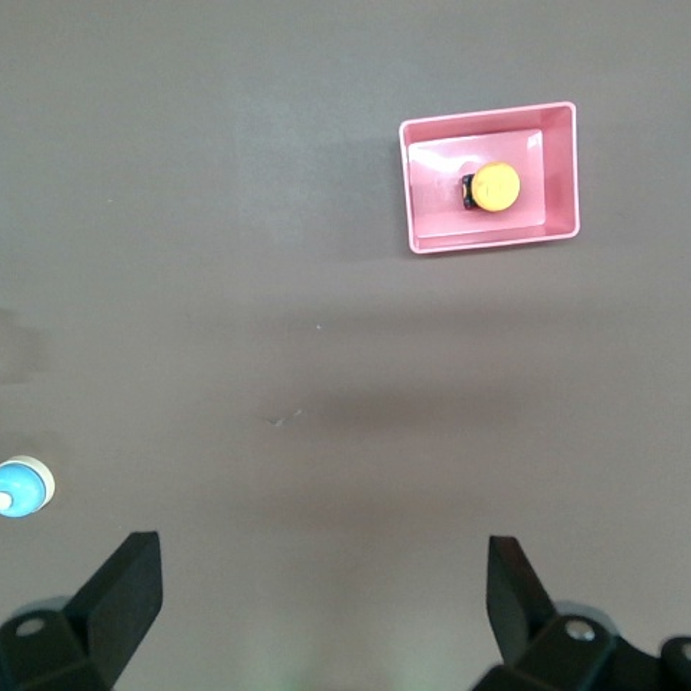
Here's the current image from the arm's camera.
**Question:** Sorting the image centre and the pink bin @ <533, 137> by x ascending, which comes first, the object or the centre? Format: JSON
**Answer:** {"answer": "the centre"}

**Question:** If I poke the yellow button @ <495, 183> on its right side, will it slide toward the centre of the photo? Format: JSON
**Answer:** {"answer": "yes"}

